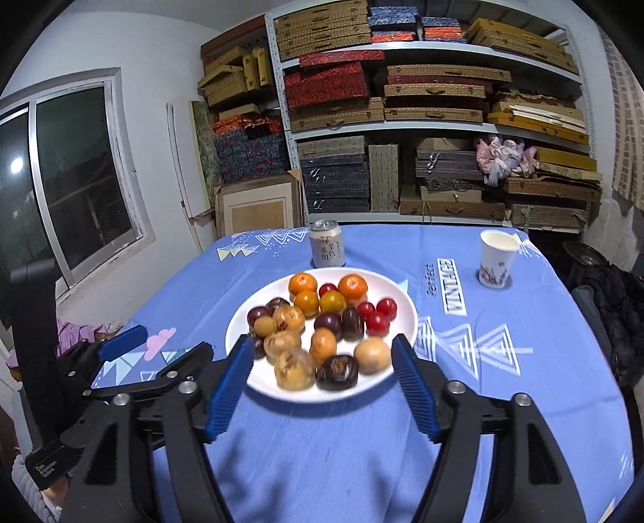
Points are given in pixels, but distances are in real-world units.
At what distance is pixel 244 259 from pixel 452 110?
1.222m

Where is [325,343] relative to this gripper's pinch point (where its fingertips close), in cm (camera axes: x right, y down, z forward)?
(0.0, 4.2, 15.0)

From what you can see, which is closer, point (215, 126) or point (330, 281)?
point (330, 281)

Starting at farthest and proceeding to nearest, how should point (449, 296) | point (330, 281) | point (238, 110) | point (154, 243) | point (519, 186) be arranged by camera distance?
point (238, 110) > point (154, 243) > point (519, 186) > point (330, 281) > point (449, 296)

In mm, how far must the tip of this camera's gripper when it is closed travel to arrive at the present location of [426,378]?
61

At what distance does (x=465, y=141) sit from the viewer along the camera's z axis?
1.091 meters

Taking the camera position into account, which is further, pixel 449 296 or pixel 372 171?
pixel 372 171

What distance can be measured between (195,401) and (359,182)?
56.31 inches

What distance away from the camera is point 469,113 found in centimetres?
90.8

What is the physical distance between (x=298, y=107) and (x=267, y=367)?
1.306 metres

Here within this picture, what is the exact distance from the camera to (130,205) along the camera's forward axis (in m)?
1.098

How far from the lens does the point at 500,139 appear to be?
93.7cm

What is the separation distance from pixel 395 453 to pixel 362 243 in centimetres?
44.8

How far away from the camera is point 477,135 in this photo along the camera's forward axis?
103.1cm

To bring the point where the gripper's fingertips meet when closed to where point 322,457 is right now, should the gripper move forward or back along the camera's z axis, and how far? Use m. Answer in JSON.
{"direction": "forward", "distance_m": 0.066}

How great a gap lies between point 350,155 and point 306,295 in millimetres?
1165

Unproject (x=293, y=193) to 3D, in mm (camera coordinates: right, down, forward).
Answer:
(-176, -478, 1391)

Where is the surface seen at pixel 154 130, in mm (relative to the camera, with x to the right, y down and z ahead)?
(-1039, -889, 1059)

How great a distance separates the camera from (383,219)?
1.410 metres

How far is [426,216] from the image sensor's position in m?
1.282

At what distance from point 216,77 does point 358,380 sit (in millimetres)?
1906

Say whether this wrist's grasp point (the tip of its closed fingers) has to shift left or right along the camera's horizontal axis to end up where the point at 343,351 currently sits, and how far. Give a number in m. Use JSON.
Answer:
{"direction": "right", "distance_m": 0.024}

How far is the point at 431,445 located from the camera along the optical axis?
0.595 feet

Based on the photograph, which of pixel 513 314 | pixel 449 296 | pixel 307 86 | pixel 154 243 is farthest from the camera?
pixel 154 243

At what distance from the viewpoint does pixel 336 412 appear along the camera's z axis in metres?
0.240

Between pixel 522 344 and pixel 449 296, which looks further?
pixel 449 296

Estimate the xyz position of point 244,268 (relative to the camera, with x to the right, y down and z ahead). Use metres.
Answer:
(-0.185, -0.014, 0.562)
